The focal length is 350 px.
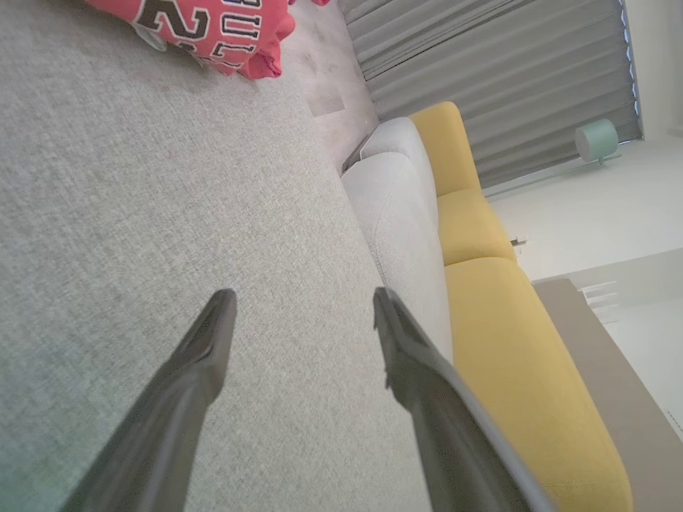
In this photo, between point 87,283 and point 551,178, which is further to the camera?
point 551,178

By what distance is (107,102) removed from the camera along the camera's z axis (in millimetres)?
127

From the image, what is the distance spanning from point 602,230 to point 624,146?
5.606ft

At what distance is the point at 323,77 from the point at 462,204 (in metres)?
1.221

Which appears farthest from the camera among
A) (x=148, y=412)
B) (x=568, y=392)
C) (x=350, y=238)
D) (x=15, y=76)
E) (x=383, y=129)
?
(x=383, y=129)

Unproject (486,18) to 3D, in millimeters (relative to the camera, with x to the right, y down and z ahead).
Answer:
(1224, -2006, 3105)

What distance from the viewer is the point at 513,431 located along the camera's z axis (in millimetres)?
841

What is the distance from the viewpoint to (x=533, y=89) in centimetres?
325.3

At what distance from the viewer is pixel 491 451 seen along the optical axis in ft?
0.195

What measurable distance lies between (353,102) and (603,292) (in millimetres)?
1910

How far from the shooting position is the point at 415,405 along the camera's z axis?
0.078 m

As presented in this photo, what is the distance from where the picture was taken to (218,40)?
161 millimetres

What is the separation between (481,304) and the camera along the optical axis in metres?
1.371

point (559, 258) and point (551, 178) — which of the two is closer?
point (559, 258)

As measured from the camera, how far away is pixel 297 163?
0.271 metres

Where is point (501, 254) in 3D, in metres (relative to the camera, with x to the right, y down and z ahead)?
(0.758, -0.003, 1.747)

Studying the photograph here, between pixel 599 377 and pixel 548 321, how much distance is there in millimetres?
300
